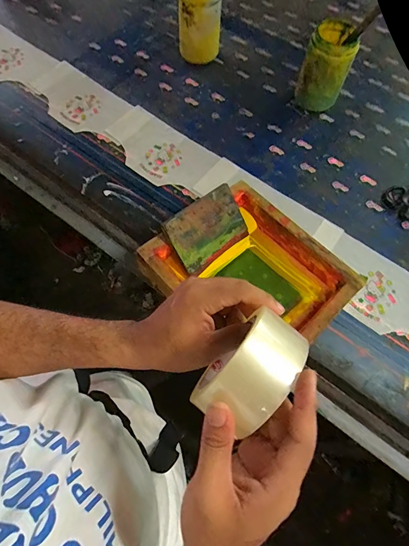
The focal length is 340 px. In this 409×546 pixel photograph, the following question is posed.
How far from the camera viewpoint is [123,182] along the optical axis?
2.236ft

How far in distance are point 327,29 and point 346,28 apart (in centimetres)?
3.9

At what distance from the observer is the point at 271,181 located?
0.701 meters

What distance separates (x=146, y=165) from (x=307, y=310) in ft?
1.399

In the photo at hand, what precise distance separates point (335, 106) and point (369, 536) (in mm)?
1471

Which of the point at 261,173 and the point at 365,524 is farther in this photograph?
the point at 365,524

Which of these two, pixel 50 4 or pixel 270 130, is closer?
pixel 270 130

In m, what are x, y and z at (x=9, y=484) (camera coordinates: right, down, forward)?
(-0.136, 0.147, 0.237)

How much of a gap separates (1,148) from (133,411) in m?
0.605

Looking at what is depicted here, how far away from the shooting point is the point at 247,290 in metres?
0.304

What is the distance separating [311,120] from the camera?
777mm

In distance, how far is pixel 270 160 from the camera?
72.3 cm

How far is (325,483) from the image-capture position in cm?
138.9

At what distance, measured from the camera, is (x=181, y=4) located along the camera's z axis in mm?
726

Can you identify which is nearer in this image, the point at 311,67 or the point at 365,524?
the point at 311,67

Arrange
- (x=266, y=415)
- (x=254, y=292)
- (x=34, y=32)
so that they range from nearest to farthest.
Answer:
(x=266, y=415), (x=254, y=292), (x=34, y=32)

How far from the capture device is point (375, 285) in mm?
608

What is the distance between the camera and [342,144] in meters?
0.752

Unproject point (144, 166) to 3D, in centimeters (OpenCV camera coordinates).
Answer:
(-12.3, -21.8, 69.5)

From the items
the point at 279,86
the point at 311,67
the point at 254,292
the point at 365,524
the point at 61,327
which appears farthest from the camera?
the point at 365,524

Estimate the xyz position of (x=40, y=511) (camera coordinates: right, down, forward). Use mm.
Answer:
(-110, 159, 227)

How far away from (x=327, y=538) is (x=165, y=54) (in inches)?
67.16

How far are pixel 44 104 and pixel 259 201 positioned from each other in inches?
21.18
